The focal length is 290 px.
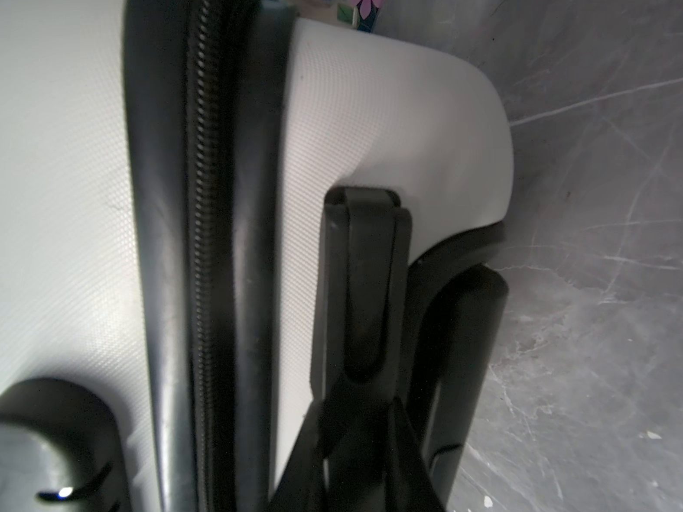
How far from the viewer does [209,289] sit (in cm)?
8.2

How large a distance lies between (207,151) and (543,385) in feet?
0.91

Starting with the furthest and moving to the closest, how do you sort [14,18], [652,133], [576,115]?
[576,115]
[652,133]
[14,18]

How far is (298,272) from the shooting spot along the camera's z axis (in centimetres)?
8.7

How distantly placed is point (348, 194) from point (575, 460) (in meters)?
0.27

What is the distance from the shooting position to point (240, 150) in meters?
0.08

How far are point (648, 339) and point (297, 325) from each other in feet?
0.70

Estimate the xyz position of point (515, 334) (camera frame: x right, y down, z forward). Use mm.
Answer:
(149, 63, 248)

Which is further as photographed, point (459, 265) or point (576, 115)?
point (576, 115)

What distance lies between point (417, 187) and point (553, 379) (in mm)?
224

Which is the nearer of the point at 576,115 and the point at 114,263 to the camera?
the point at 114,263

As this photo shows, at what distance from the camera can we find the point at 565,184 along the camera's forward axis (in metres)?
0.20

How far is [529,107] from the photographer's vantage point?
21.9 centimetres

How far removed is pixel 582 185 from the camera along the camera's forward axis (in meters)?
0.19

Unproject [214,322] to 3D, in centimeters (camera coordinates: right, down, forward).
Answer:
(-3.6, 1.8, 8.5)

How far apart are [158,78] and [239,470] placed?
4.48 inches

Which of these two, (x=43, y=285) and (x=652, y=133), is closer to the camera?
(x=43, y=285)

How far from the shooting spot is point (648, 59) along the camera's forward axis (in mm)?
159

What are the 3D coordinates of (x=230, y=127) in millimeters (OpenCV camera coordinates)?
(-29, -32, 77)

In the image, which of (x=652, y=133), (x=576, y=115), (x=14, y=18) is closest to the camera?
(x=14, y=18)

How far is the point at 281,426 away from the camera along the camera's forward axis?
0.330ft

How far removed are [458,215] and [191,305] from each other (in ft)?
0.28

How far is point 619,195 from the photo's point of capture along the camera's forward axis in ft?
0.58
